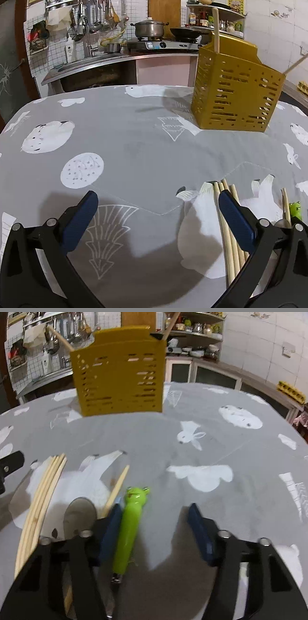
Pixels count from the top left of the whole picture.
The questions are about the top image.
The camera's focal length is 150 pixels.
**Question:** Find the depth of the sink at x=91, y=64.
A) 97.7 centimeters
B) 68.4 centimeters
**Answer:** B) 68.4 centimeters

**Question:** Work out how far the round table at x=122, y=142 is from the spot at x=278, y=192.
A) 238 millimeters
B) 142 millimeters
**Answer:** A) 238 millimeters

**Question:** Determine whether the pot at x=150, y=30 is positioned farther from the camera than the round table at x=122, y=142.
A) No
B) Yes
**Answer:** B) Yes

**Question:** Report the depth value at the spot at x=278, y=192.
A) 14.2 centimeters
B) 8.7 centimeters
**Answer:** A) 14.2 centimeters

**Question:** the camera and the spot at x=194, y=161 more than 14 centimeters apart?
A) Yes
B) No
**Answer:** A) Yes

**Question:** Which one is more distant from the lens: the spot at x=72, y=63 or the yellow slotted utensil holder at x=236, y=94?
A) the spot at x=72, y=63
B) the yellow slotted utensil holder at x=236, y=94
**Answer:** A) the spot at x=72, y=63

